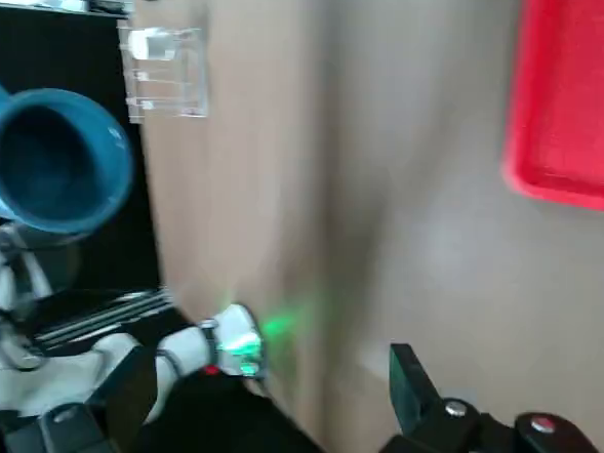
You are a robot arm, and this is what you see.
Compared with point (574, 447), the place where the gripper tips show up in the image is higher.
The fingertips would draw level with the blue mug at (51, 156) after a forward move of 125 mm.
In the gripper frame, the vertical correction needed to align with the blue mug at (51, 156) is 77 mm up.
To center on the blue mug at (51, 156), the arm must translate left.
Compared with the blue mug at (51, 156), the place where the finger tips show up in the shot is lower.
